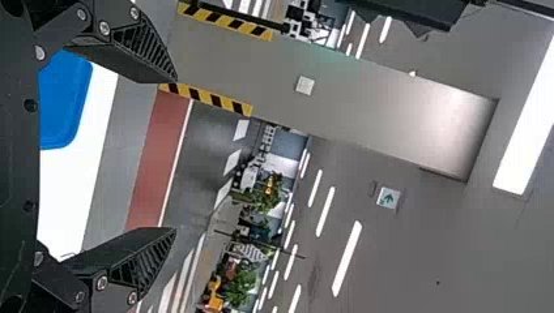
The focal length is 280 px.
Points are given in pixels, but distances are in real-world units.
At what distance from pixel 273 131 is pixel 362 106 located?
13013 mm

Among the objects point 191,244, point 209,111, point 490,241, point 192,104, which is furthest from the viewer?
point 191,244

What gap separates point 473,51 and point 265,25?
208.3cm

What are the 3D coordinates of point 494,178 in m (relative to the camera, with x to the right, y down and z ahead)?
(1.575, 0.164, 2.032)

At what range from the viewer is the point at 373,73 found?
2.262 metres

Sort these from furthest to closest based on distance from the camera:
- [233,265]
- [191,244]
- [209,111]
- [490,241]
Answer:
[233,265] → [191,244] → [209,111] → [490,241]

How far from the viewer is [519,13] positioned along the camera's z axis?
2.333 m

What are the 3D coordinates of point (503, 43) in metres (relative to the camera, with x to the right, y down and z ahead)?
(1.929, -0.957, 2.387)

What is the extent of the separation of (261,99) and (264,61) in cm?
30.4

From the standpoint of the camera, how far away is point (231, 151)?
7273mm

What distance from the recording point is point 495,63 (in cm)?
240.8

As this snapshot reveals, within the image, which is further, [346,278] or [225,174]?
[225,174]

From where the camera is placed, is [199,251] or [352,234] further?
[199,251]

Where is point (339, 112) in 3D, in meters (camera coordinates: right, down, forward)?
(0.500, -0.348, 2.298)

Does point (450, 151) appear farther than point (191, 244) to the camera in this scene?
No

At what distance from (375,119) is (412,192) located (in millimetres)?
1331

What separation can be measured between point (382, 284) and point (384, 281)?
0.074m

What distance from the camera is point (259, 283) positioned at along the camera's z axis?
12.020 metres

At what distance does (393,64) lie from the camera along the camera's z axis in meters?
5.144

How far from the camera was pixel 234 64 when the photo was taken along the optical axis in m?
2.289

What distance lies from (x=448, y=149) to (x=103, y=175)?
8.607ft

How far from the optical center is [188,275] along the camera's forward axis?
6.121 meters

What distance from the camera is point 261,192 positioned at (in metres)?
9.595
